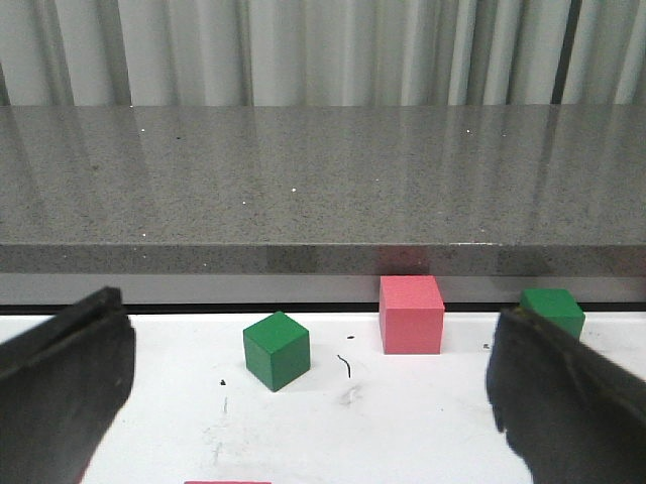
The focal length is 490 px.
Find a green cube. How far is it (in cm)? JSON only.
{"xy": [277, 342], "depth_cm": 47.1}
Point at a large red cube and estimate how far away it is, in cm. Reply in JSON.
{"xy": [411, 305], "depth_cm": 50.3}
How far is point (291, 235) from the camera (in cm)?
56.7
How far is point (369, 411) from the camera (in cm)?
45.8
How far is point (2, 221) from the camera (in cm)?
60.4
